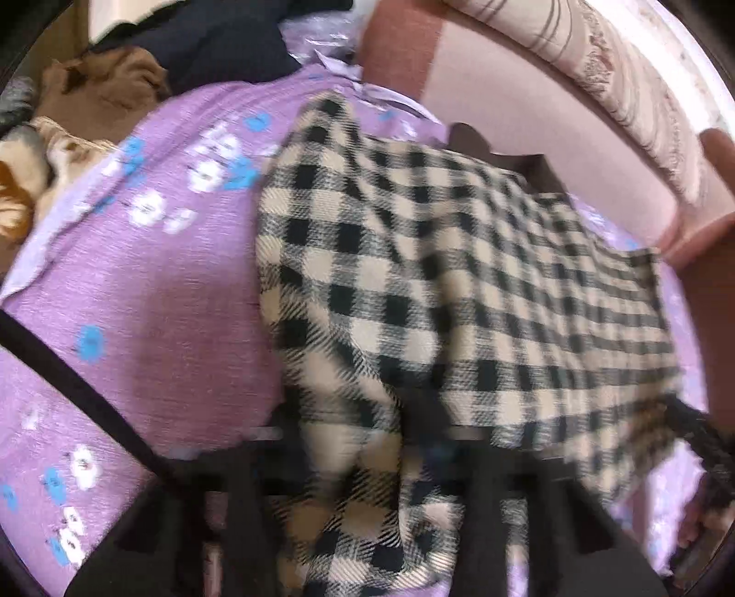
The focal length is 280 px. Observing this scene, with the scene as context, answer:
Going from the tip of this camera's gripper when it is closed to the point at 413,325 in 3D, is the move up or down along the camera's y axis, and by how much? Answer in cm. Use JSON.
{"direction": "up", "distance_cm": 2.7}

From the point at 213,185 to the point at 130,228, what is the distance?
0.07 meters

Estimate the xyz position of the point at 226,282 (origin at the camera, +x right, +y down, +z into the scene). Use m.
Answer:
(-0.078, -0.013, 0.144)

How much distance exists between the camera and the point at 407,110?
314 millimetres

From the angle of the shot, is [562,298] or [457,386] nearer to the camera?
[457,386]

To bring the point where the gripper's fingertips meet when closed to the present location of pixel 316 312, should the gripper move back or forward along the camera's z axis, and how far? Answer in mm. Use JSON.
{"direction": "back", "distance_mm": 22}

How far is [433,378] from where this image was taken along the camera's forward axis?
0.12 metres

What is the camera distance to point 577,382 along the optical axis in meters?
0.14

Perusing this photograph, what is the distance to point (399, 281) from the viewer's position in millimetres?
128

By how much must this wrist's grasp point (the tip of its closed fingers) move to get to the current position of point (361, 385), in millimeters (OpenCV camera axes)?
(-1, -6, -30)

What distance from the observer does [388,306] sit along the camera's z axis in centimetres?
12.1

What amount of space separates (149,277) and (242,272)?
0.06m

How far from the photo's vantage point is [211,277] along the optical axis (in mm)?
143

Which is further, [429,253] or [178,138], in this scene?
[178,138]

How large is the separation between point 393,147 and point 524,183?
137 mm

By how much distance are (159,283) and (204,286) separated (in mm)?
31

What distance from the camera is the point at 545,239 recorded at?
199 millimetres

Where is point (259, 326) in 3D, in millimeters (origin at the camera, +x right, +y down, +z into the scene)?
(-55, 10, 139)

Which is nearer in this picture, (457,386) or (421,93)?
(457,386)

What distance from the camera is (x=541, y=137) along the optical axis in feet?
1.03

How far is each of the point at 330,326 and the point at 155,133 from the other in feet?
0.77

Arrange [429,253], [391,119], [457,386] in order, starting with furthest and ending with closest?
[391,119], [429,253], [457,386]

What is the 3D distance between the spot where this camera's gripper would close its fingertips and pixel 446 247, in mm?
79

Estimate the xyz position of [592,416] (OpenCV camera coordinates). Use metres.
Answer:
(0.148, 0.072, 0.129)

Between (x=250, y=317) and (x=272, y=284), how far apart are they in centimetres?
3.6

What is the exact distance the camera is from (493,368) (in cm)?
11.8

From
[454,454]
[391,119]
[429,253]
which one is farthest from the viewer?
[391,119]
